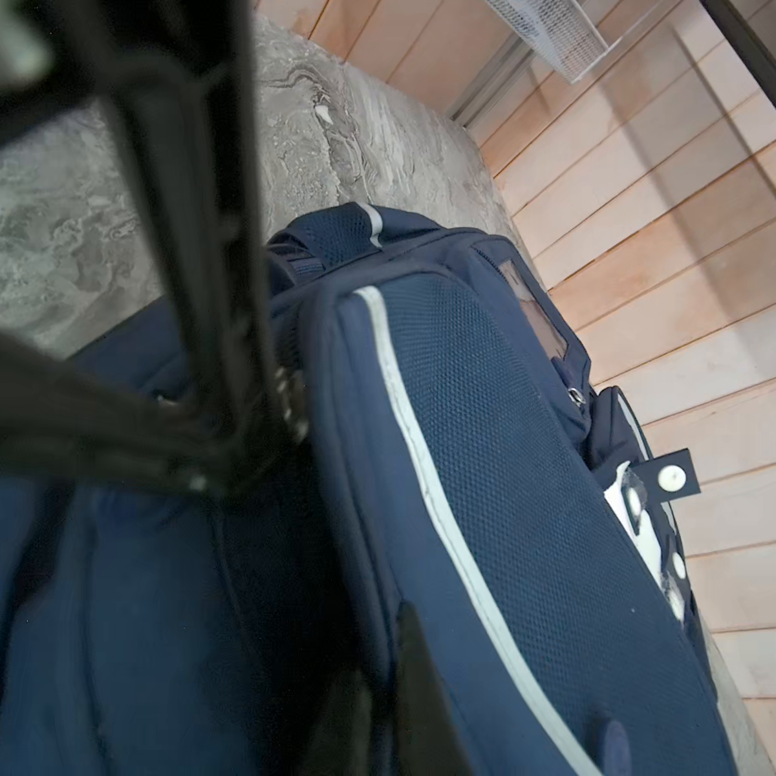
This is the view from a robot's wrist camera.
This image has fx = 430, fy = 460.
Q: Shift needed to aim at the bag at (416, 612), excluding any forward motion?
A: 0.9 cm to the right and 0.9 cm up in the gripper's frame.
